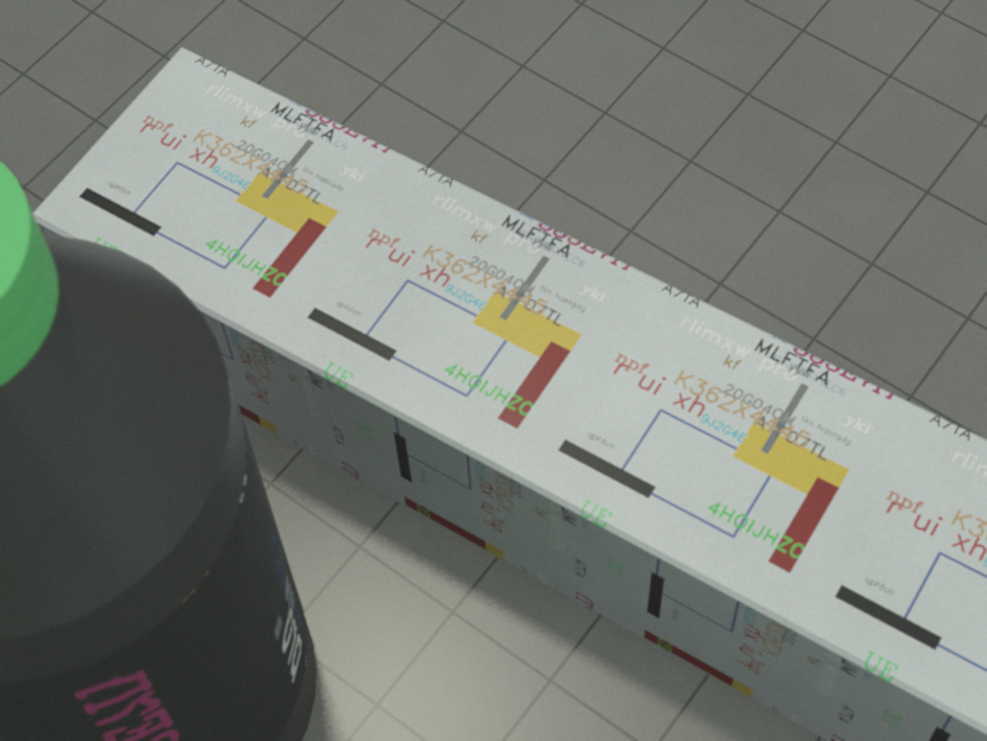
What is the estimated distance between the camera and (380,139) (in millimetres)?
382

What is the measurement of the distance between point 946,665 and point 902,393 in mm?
81

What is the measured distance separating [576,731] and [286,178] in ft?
0.374

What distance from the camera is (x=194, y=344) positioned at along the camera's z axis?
0.236 m

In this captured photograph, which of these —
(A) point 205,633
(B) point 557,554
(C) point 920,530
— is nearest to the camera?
(A) point 205,633

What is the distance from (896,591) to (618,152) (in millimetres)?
130

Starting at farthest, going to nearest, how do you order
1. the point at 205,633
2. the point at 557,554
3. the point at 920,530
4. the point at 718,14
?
the point at 718,14
the point at 557,554
the point at 920,530
the point at 205,633

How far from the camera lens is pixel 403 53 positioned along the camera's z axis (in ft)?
1.293

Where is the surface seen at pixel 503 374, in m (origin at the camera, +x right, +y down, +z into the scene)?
(0.002, 0.001, 0.308)

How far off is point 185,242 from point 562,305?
70mm

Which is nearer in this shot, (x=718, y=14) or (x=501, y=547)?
(x=501, y=547)

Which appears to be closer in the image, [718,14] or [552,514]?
[552,514]

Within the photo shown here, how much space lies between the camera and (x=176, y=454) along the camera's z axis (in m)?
0.226

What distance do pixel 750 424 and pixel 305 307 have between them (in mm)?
81

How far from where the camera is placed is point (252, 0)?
40.3cm

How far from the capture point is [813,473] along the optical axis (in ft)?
0.972

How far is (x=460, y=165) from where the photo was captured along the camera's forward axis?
37.8 centimetres

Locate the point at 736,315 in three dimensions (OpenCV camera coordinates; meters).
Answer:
(0.049, -0.011, 0.357)

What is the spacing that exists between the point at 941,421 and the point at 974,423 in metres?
0.046

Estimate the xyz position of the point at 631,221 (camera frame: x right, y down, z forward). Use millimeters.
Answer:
(29, -31, 370)

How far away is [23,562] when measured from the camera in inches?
8.54

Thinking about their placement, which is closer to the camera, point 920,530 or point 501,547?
point 920,530

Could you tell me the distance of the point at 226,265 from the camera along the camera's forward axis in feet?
1.053
